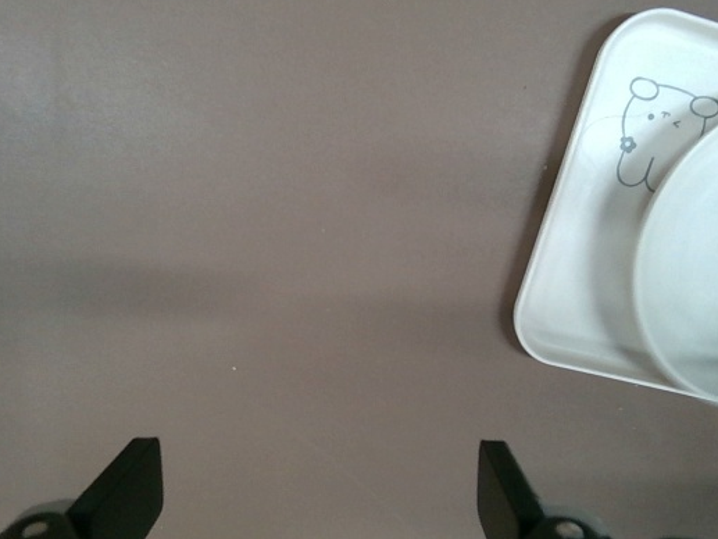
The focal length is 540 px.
[request] Say the depth of the rabbit drawing near <647, 131>. (in meters) Digits only.
[reply] 0.331
[request] Does the surface at <592, 360> or the surface at <81, 131> sit farther from the camera?
[reply] surface at <592, 360>
[request] Depth difference? the surface at <611, 432> vs. the surface at <340, 150>. (in meters) Digits only.
[reply] 0.057
